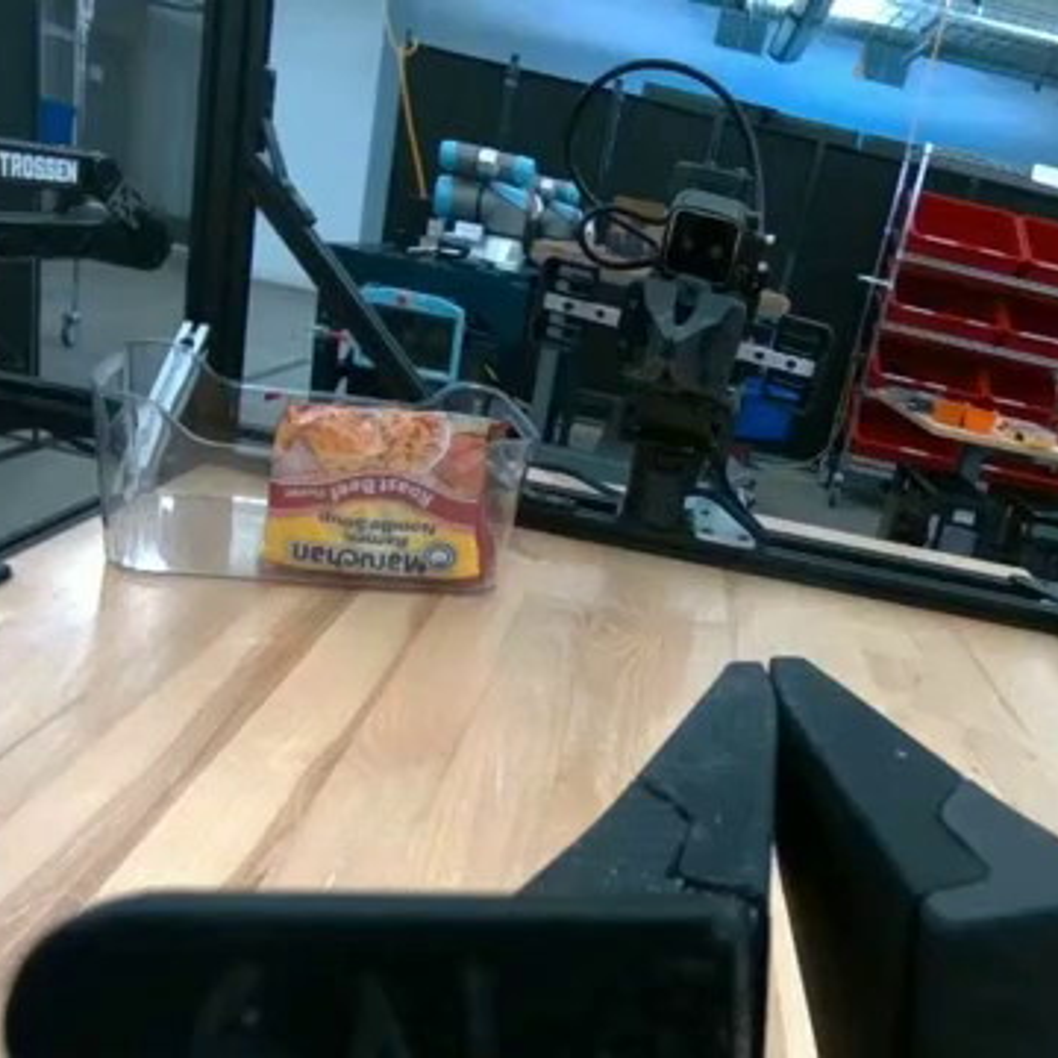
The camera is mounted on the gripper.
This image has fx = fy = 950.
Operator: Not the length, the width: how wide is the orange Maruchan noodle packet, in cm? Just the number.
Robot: 12.2
